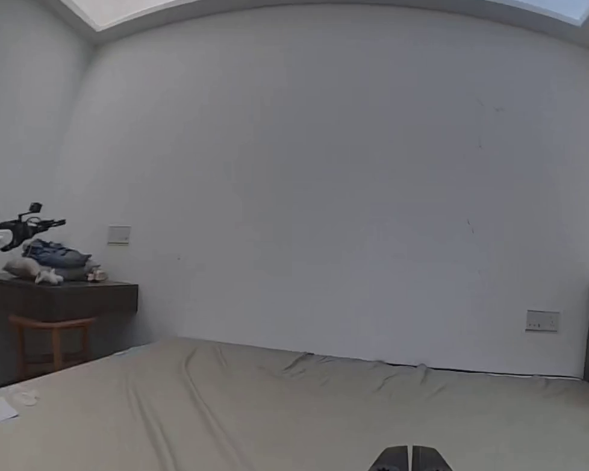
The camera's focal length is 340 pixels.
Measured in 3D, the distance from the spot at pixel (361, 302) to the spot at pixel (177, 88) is one hundred fifty-six centimetres.
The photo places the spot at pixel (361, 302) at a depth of one hundred forty-four centimetres.
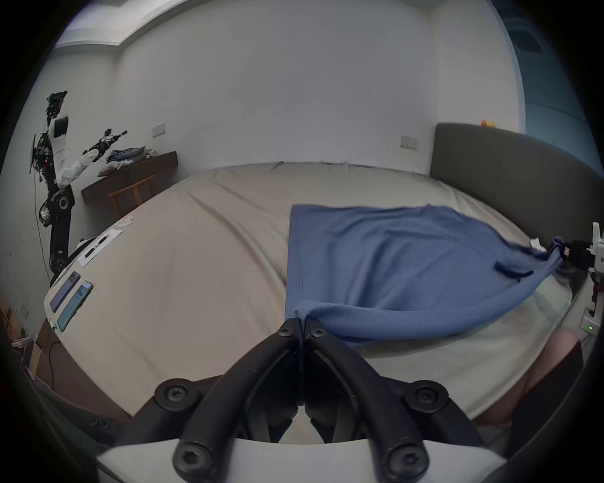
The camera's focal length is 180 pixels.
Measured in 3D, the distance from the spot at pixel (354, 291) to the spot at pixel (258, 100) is one hundred forty-three centimetres.
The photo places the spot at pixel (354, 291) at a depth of twenty-four centimetres.
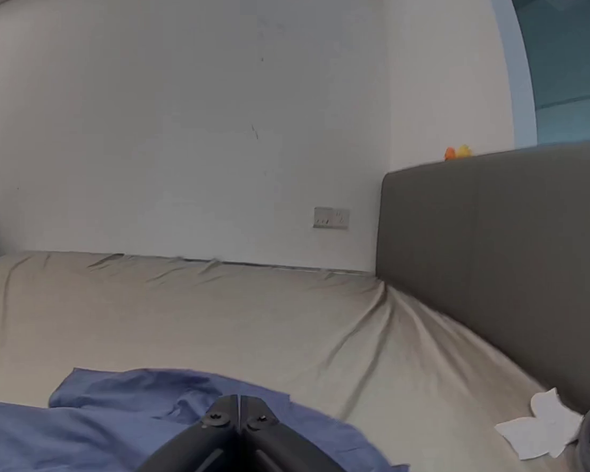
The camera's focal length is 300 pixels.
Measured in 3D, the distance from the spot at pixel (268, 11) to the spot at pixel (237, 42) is twenty-six centimetres.
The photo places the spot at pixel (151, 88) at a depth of one hundred thirty centimetres.
